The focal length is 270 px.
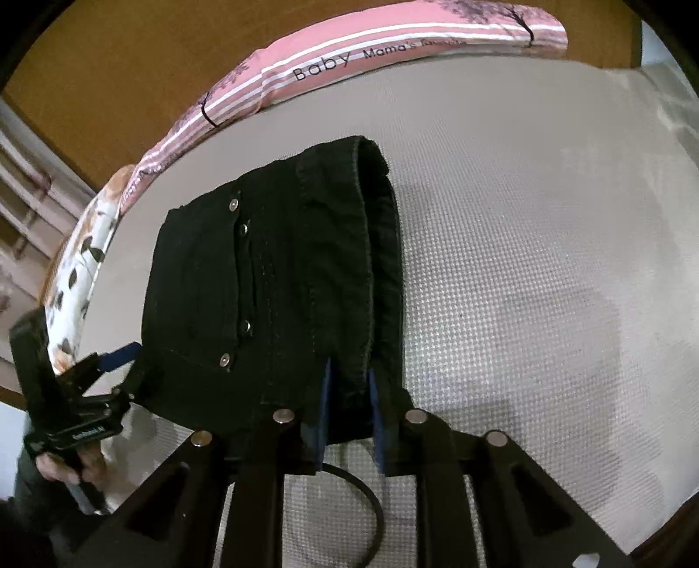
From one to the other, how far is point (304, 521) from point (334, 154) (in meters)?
0.22

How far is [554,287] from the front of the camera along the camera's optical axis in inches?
5.03

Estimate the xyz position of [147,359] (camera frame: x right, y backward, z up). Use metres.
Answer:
(-0.185, -0.196, -0.058)

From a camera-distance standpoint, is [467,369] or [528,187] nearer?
[467,369]

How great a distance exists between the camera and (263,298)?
14.8cm

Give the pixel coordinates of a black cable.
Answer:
(378,515)

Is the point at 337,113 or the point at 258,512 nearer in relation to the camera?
the point at 258,512

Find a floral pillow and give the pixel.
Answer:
[83, 262]

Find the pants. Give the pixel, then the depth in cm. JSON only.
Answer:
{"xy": [271, 297], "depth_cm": 14.6}

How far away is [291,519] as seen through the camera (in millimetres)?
127

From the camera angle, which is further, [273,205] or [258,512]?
[273,205]

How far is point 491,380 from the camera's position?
12.6 centimetres

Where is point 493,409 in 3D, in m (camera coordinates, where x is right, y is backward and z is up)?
(0.077, -0.120, -0.059)

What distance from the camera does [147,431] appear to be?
0.20m

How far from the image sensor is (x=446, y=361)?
0.457ft

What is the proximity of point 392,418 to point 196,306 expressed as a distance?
0.16 m

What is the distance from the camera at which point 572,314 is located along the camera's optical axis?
0.12m

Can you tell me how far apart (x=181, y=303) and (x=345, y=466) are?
0.552ft

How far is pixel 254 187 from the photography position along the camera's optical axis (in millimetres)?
167

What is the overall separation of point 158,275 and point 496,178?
31.0 centimetres
